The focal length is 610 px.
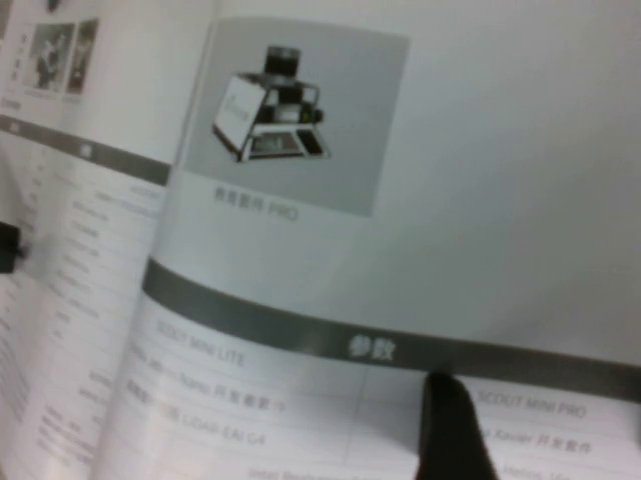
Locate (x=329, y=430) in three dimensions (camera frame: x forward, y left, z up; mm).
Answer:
(122, -2, -36)

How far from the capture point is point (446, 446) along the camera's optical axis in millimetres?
86

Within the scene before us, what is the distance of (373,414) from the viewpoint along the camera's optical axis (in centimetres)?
12.0

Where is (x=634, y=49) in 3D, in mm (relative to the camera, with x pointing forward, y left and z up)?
(109, -56, 36)

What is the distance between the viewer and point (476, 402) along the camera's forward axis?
11.8 cm

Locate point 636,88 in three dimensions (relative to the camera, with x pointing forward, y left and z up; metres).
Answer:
(0.109, -0.056, 0.029)

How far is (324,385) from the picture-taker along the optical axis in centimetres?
12.2

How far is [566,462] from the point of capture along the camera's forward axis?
4.60 inches

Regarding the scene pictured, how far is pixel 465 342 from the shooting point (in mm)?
117

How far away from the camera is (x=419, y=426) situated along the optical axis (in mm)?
119

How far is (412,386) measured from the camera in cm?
11.9

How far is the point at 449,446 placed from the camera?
0.086m
